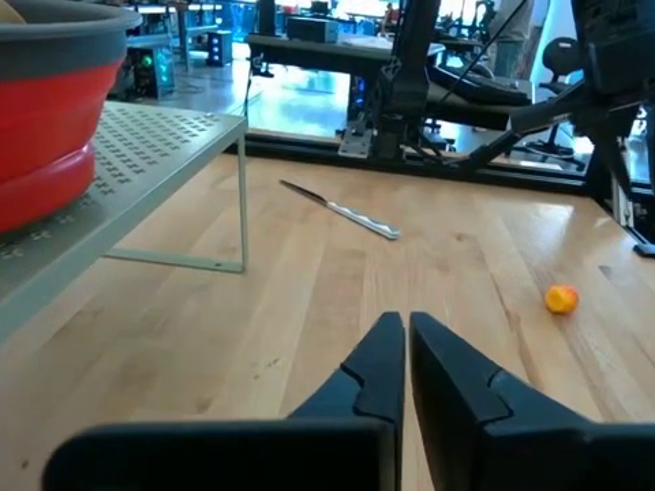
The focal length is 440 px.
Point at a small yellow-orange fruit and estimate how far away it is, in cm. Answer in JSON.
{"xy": [562, 295], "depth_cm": 43.7}
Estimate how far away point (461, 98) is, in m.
1.111
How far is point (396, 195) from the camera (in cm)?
68.0
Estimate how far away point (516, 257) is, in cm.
54.3
